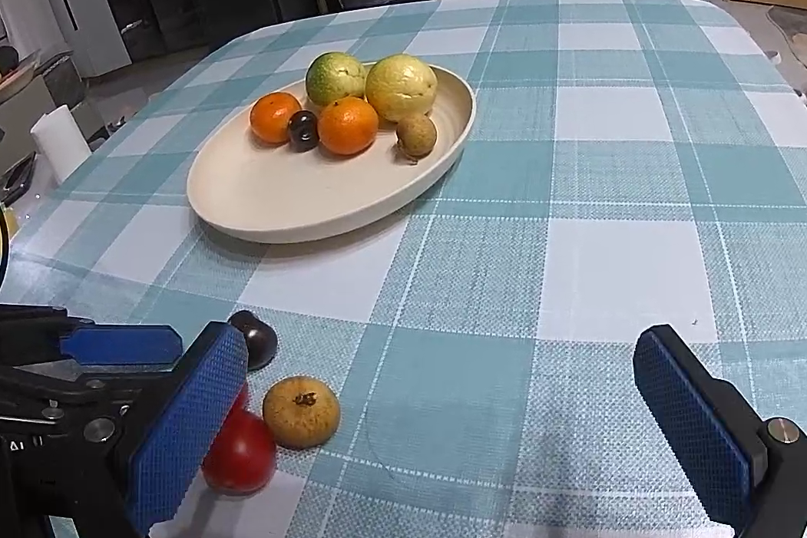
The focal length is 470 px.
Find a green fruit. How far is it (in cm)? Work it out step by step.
Position in the image: (399, 83)
Edges: (364, 96), (436, 76)
Size in pixels = sqrt((436 - 364)^2 + (96 - 76)^2) = 75 px
Physical size ≈ 5.1 cm
Depth = focal length * physical size / size in pixels = 470 * 5.1 / 75 = 32.0 cm
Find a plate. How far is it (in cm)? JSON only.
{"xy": [262, 193], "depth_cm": 29.8}
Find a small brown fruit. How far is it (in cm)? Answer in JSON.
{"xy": [416, 131], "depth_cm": 28.9}
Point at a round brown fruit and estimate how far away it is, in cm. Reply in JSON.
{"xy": [301, 408], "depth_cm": 15.4}
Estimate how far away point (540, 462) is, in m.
0.147
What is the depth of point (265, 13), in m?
1.925
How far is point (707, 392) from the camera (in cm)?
7.5
